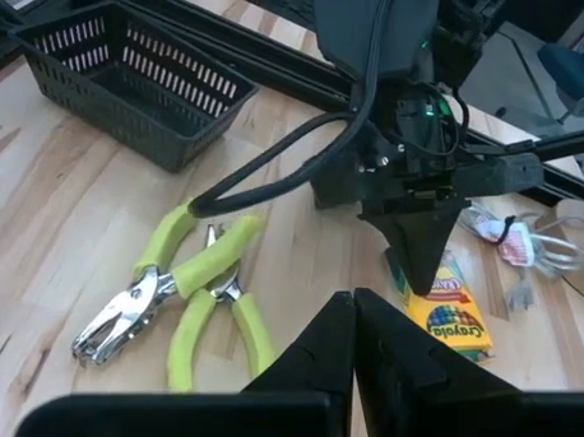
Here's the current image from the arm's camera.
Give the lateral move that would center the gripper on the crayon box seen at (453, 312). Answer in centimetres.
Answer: 10.3 cm right.
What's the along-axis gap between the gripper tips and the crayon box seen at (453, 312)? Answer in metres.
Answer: About 0.207 m.
